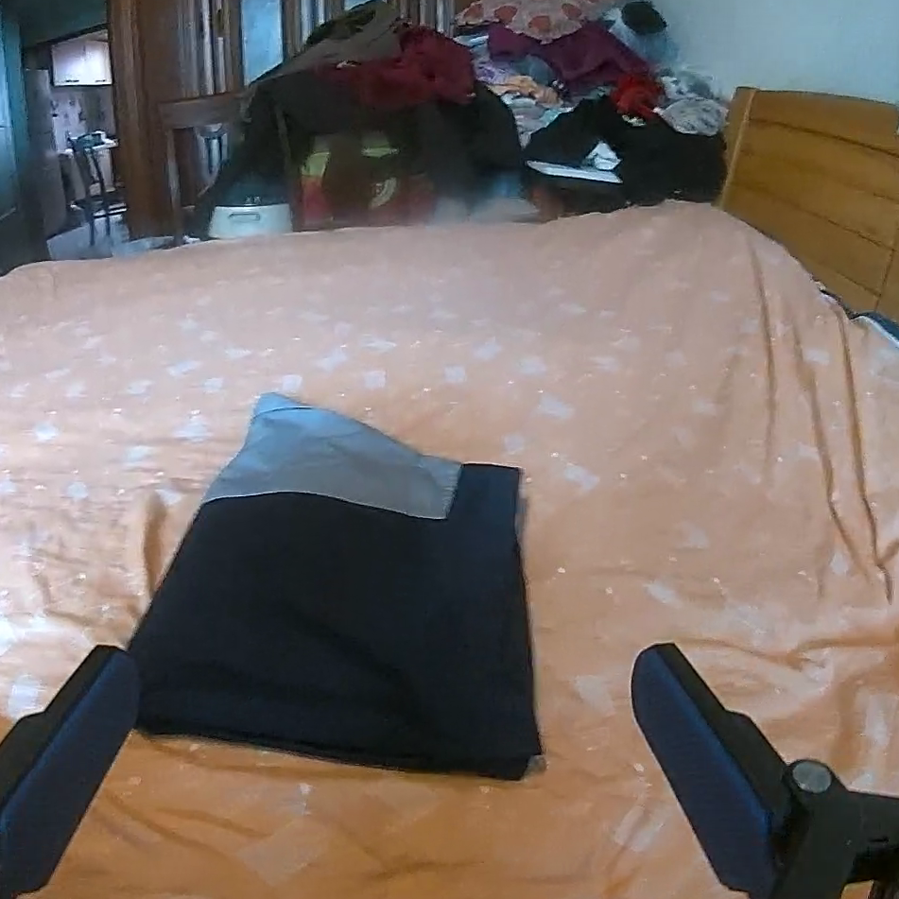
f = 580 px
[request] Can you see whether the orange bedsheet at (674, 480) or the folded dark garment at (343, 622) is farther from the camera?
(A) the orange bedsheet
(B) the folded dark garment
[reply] (A)
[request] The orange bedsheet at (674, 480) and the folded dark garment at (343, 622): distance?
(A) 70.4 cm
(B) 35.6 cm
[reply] (B)
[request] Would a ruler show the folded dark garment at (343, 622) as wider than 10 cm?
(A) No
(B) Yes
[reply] (B)
